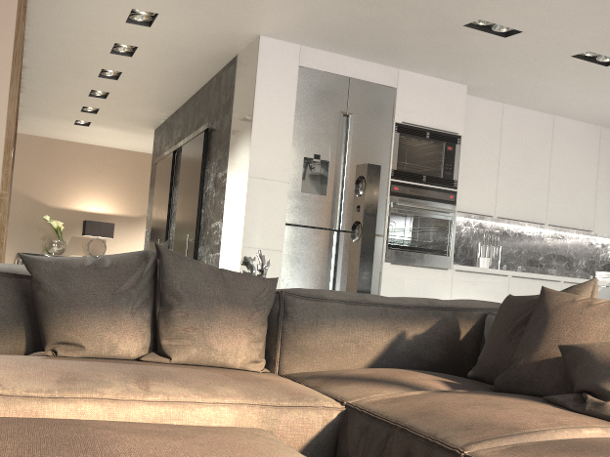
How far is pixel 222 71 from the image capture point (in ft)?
24.1

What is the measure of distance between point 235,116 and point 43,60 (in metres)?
2.04

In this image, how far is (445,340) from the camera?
10.5ft

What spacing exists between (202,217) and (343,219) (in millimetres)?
1514

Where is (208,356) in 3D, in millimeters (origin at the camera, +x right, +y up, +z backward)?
(-301, -402, -2683)

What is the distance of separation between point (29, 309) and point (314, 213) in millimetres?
3841

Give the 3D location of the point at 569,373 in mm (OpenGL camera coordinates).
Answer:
(694, -381, -2222)

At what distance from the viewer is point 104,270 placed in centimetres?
273

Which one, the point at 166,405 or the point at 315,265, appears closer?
the point at 166,405

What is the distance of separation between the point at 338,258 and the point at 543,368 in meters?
4.19

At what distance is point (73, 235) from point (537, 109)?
708cm

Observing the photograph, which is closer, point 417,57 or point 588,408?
point 588,408

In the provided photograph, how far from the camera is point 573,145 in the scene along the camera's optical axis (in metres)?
8.08

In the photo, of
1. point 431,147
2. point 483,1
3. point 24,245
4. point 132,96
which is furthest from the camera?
point 24,245

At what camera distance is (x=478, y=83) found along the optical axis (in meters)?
7.08

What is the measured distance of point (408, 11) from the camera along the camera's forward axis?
18.0 feet

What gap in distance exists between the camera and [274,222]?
632 cm

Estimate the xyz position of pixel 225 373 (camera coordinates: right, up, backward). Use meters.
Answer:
(-0.24, -0.43, -2.55)

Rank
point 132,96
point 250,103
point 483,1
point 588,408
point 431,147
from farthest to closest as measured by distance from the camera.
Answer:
point 132,96 > point 431,147 > point 250,103 > point 483,1 > point 588,408

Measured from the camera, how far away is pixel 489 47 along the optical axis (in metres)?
6.07

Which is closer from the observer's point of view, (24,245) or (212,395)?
(212,395)

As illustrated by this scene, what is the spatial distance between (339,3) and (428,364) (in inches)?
118

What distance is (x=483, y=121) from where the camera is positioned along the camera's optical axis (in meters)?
7.57
